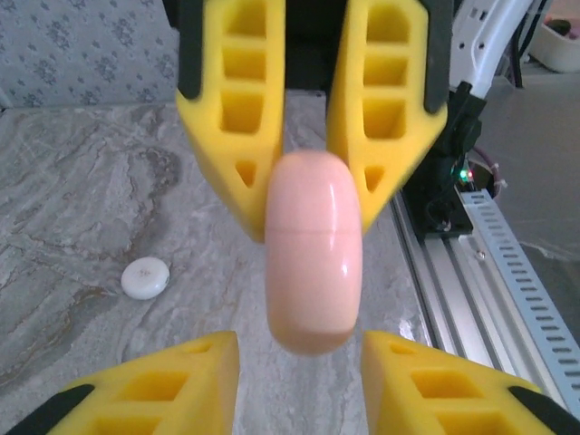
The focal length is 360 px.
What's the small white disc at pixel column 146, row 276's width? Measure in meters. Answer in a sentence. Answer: The small white disc at pixel column 146, row 276 is approximately 0.049 m in width.
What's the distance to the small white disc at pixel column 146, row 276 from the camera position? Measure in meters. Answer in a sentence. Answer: The distance from the camera to the small white disc at pixel column 146, row 276 is 0.376 m.
